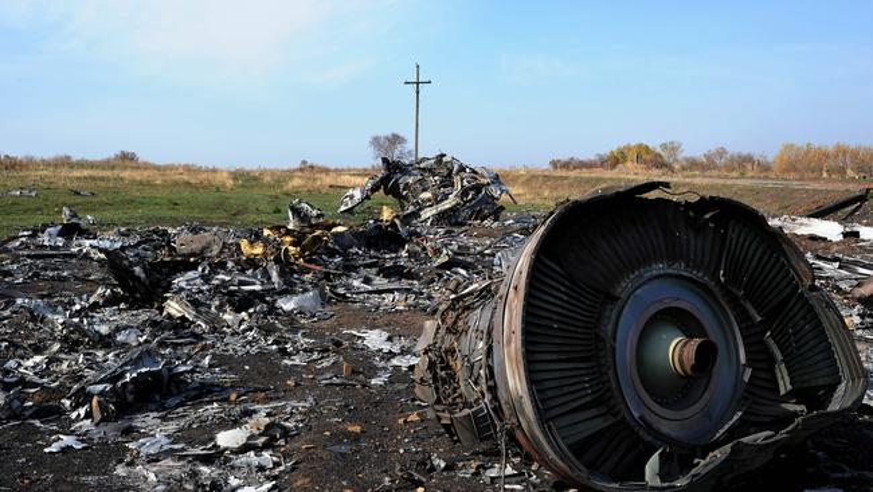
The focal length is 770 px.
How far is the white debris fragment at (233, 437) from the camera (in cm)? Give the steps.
Edge pixels: (215, 442), (252, 433)
True size ≈ 24.6 cm
Apparent size = sqrt((252 - 215)^2 + (442 - 433)^2) = 38 px
Depth = focal length * true size / apparent size = 770 * 24.6 / 38 = 498.5 cm
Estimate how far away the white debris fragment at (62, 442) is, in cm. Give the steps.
Edge pixels: (43, 450), (87, 443)
True size ≈ 28.8 cm
Apparent size = sqrt((87 - 43)^2 + (450 - 443)^2) = 45 px
Depth = focal length * true size / apparent size = 770 * 28.8 / 45 = 492.8 cm
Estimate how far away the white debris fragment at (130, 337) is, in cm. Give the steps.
Edge pixels: (116, 333), (144, 339)
True size ≈ 29.0 cm
Apparent size = sqrt((144 - 116)^2 + (339 - 333)^2) = 29 px
Depth = focal length * true size / apparent size = 770 * 29.0 / 29 = 770.0 cm
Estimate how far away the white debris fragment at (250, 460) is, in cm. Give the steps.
Edge pixels: (231, 462), (273, 465)
True size ≈ 25.6 cm
Apparent size = sqrt((273 - 231)^2 + (465 - 462)^2) = 42 px
Depth = focal length * true size / apparent size = 770 * 25.6 / 42 = 469.3 cm
